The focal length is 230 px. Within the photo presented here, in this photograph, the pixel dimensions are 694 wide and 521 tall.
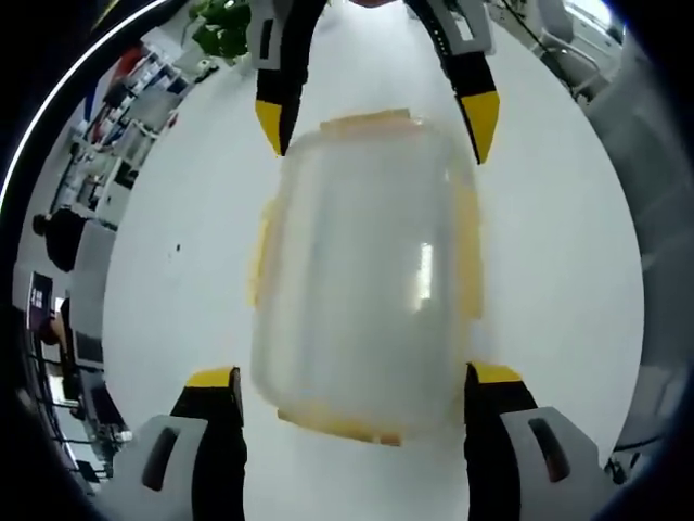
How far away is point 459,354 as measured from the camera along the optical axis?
0.14 m

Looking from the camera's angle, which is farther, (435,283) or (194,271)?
(194,271)

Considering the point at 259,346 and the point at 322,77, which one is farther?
the point at 322,77

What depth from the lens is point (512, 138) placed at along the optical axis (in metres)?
0.17

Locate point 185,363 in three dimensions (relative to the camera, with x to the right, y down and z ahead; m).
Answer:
(-0.211, 0.128, 0.213)

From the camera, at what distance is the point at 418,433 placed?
0.430ft

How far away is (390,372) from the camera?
15.1 cm

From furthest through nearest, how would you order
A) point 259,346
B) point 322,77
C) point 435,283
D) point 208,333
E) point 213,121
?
1. point 213,121
2. point 322,77
3. point 208,333
4. point 259,346
5. point 435,283

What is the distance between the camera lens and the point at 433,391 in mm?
138

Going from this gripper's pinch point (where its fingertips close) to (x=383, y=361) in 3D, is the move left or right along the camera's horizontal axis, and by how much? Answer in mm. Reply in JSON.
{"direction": "right", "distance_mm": 24}

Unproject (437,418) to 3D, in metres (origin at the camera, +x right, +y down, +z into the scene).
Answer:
(0.061, 0.114, 0.131)

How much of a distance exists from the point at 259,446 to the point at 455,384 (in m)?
0.20

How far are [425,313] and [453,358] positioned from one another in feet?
0.13

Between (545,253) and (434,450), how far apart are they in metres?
0.18

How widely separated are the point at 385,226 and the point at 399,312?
6.8 centimetres

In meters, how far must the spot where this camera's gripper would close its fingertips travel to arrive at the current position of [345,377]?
0.05

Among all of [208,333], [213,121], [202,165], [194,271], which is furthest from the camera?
[213,121]

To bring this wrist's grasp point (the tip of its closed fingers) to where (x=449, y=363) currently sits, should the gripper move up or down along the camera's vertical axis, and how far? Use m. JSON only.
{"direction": "down", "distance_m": 0.021}

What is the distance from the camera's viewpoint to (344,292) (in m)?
0.18

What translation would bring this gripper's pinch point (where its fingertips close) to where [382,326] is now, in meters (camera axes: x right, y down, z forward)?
(0.024, -0.004, 0.038)

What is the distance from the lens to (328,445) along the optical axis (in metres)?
0.15

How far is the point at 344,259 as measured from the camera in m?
0.18

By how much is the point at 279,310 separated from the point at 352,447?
0.13 metres

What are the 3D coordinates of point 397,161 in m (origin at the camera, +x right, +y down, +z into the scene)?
(0.040, -0.091, 0.193)

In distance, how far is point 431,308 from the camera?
15.5 cm

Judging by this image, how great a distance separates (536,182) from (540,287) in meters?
0.09

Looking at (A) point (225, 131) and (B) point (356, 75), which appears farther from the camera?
(A) point (225, 131)
